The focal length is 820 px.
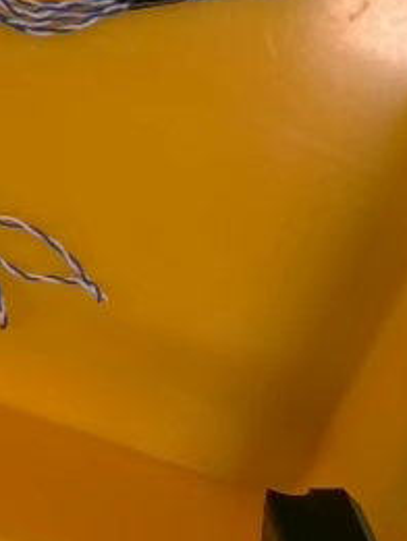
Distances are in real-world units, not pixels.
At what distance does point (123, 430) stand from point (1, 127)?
125 millimetres

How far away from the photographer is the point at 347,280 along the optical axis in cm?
32.2

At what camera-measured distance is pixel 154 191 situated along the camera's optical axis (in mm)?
287

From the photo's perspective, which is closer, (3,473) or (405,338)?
(3,473)

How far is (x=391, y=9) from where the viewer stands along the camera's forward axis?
285 millimetres

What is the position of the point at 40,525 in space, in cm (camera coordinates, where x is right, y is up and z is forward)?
(-5.0, -7.7, 26.4)

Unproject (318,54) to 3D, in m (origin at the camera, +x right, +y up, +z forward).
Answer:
(0.040, 0.075, 0.284)

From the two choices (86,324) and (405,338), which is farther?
(405,338)

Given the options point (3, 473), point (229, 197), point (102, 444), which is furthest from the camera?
point (102, 444)

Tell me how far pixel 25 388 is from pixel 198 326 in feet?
0.22

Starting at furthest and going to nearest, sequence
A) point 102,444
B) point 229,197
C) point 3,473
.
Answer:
point 102,444 > point 229,197 > point 3,473

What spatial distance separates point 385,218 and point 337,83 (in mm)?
56

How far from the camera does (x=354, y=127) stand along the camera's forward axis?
0.30 meters

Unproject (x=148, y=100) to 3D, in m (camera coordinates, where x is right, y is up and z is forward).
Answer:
(-0.018, 0.057, 0.273)

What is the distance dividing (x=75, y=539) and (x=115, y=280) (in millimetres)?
84

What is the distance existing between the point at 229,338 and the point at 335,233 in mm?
55

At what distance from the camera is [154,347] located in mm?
310

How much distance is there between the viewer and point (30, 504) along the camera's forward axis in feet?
0.88

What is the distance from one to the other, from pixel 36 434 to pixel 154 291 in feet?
0.22

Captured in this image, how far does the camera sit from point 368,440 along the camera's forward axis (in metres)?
0.33

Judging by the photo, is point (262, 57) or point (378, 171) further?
point (378, 171)

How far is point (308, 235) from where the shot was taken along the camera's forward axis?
31.0cm

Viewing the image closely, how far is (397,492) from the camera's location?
1.003 ft
